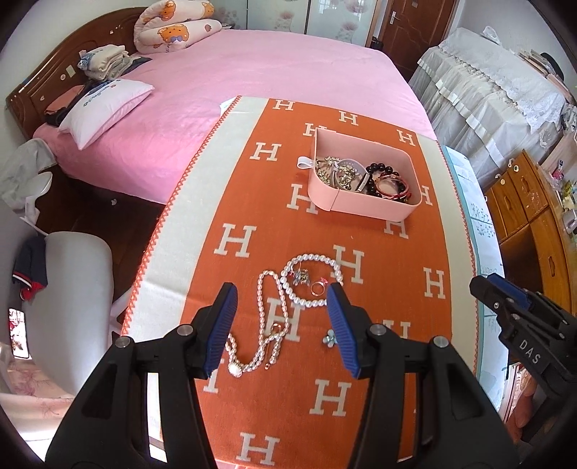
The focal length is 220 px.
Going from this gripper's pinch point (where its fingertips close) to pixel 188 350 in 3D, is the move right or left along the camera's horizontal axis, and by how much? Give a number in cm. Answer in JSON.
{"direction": "left", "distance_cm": 3.4}

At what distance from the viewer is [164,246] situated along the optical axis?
0.27 m

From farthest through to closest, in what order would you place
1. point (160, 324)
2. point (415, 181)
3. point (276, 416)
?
point (415, 181), point (160, 324), point (276, 416)

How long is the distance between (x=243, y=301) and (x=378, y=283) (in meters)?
0.17

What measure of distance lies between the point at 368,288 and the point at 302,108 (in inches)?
15.77

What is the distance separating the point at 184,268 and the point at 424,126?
1.00 meters

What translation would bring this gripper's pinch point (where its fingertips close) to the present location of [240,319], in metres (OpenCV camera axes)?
(-0.048, 0.070, 0.105)

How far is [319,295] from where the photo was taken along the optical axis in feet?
0.84

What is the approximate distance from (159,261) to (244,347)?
15.3 centimetres

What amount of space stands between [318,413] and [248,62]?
127.9cm

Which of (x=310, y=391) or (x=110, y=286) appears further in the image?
(x=110, y=286)

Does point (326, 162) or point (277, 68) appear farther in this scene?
point (277, 68)

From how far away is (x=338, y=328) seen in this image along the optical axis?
9.1 cm

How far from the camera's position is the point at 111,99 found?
54.3 cm

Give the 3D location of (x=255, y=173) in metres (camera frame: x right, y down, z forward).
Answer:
(-0.044, -0.085, 0.342)

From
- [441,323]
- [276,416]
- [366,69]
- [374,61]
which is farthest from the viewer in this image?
[374,61]

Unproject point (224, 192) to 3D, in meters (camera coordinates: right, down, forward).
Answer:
(-0.087, -0.051, 0.319)

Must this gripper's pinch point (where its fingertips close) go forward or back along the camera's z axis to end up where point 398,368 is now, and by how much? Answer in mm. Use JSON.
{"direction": "back", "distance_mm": 76}

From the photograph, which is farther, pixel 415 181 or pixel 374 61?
pixel 374 61

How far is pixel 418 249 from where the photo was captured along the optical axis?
29.9 centimetres

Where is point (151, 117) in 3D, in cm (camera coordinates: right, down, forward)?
(-46.7, -39.2, 62.0)

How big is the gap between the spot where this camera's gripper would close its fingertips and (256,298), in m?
0.13

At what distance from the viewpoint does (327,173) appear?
0.34 m

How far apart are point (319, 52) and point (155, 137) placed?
1.17 metres

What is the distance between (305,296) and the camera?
255mm

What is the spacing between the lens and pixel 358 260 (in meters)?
0.28

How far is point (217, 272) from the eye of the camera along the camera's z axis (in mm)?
260
